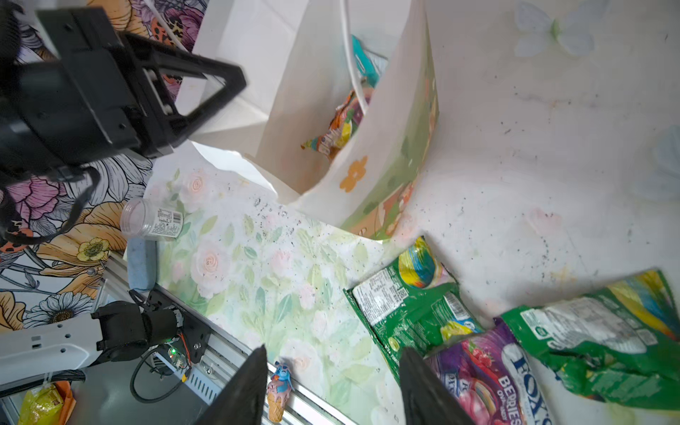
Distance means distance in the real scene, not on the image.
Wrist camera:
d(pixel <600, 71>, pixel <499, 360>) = 36.2 centimeters
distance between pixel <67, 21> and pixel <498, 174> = 41.9 centimeters
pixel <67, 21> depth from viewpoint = 12.0 centimeters
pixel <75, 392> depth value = 61.4 centimeters
